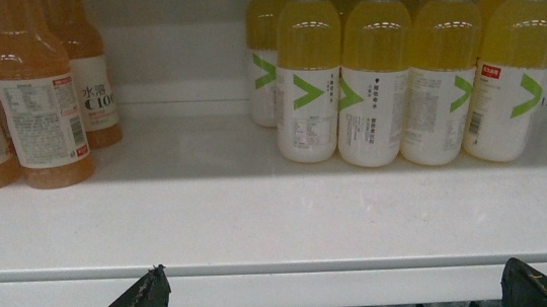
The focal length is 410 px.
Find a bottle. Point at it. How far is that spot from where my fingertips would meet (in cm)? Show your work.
Where the fingertips would meet: at (331, 288), depth ≈ 10.0 cm
Bottle: at (447, 21), depth ≈ 36.4 cm
Ahead = object depth − fingertip depth = 36.4 − 10.0 = 26.4 cm
Right of the fingertips ≈ 12.8 cm
Down from the fingertips ≈ -18.2 cm
Distance = √(ahead² + right² + down²) = √(26.4² + 12.8² + (-18.2)²) = 34.5 cm
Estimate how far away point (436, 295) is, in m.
0.304
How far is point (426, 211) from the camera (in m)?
0.353
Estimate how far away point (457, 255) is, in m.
0.301
